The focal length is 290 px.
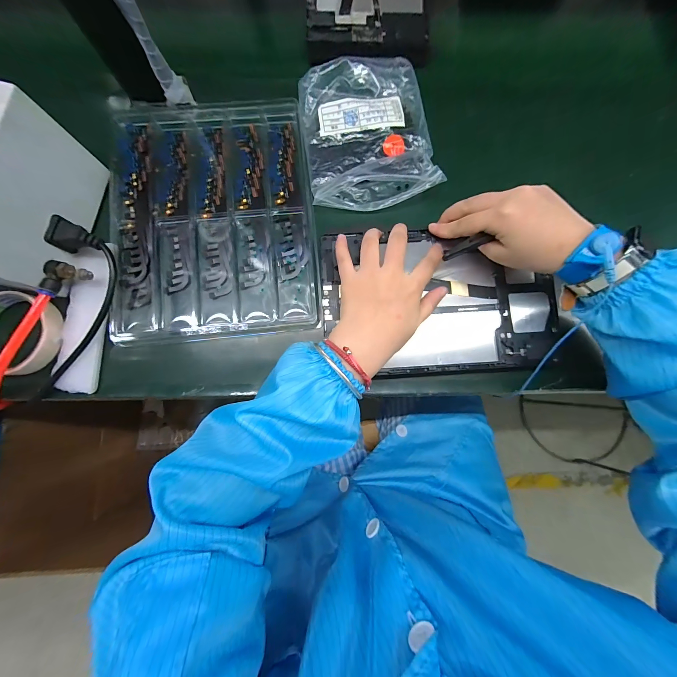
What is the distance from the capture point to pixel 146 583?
0.599 feet

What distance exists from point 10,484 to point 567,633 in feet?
2.438

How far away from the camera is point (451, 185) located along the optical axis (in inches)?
14.52

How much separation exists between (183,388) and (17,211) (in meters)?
0.214

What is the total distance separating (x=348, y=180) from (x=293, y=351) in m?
0.192

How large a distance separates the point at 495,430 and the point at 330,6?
1180 millimetres

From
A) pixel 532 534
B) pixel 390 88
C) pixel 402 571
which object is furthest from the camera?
pixel 532 534

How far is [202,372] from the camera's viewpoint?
1.006 ft

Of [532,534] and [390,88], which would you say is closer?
[390,88]

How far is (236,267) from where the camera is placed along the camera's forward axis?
31.5cm

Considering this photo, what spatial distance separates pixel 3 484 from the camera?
1.508 ft

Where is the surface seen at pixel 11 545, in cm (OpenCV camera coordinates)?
(-54.6, 34.6, 47.6)

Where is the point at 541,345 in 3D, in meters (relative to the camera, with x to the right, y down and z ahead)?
(0.207, 0.007, 0.291)

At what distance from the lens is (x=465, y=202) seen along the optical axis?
272mm

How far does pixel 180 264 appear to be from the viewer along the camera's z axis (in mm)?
319

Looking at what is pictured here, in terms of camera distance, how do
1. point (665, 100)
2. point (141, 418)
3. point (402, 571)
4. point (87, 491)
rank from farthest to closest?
point (141, 418) → point (87, 491) → point (665, 100) → point (402, 571)

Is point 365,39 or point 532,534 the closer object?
point 365,39

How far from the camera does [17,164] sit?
249mm

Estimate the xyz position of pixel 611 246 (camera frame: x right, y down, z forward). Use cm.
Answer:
(20.5, -6.9, 21.4)

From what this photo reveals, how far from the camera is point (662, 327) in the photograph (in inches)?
8.06

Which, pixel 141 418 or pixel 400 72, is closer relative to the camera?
pixel 400 72

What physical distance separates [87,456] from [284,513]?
0.512m

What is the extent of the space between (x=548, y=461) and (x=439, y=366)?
1047 millimetres
